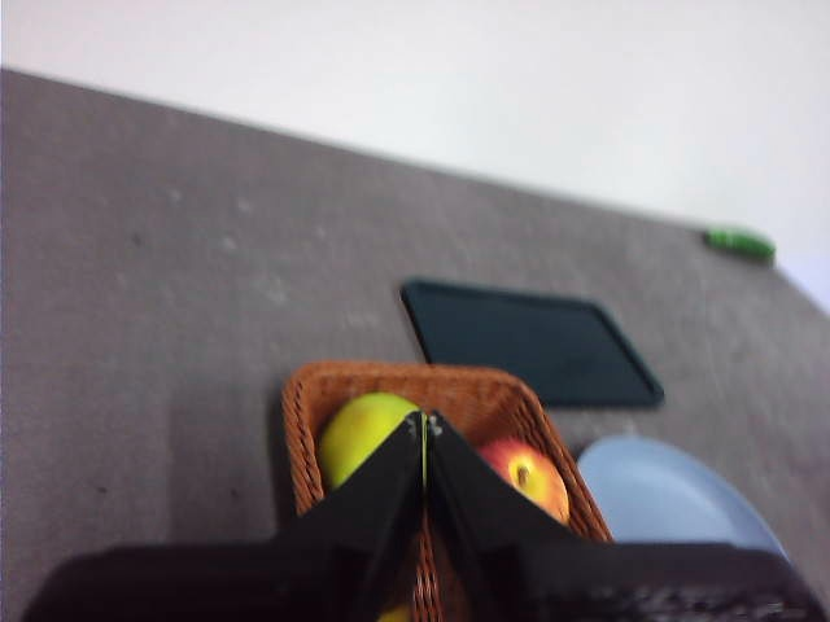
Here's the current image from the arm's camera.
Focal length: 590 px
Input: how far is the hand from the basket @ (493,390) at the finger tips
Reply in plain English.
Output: 32.6 cm.
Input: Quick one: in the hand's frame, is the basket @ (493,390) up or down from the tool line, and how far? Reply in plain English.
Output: Move the gripper 14.4 cm down.
